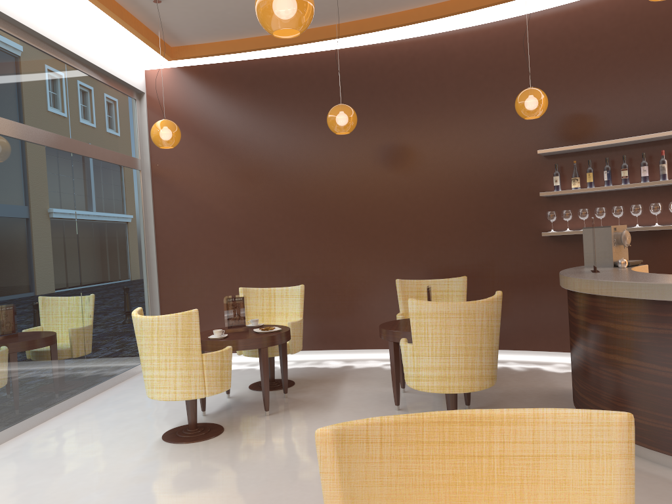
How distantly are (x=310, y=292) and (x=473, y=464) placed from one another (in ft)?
19.1

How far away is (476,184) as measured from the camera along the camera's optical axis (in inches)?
263

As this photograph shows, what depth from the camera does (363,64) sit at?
7058 mm

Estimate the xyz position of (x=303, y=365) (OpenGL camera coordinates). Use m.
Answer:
(-0.39, -1.35, -6.90)

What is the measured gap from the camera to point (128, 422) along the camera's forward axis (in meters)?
5.01

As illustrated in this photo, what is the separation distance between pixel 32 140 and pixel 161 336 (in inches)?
94.5

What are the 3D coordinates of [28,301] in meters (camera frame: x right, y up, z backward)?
(-2.67, -0.43, -5.06)

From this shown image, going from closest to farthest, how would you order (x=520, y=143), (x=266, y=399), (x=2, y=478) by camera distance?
(x=2, y=478) < (x=266, y=399) < (x=520, y=143)

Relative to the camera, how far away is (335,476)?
132 centimetres

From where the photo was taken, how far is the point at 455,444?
4.90 feet

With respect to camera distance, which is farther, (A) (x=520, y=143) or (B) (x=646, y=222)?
(A) (x=520, y=143)

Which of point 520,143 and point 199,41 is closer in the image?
point 520,143

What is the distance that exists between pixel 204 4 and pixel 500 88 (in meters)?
3.33

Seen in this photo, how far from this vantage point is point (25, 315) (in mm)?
5008

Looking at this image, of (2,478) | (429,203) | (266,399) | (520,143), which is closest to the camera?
(2,478)

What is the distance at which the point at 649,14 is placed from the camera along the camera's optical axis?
565cm

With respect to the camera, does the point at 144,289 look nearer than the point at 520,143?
No

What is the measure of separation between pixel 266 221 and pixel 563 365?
3839 millimetres

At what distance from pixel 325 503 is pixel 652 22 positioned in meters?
5.99

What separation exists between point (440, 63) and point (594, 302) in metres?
3.88

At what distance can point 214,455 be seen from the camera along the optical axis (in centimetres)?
407

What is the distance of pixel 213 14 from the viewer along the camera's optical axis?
20.9ft

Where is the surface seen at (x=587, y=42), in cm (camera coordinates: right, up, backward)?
(260, 216, -602)
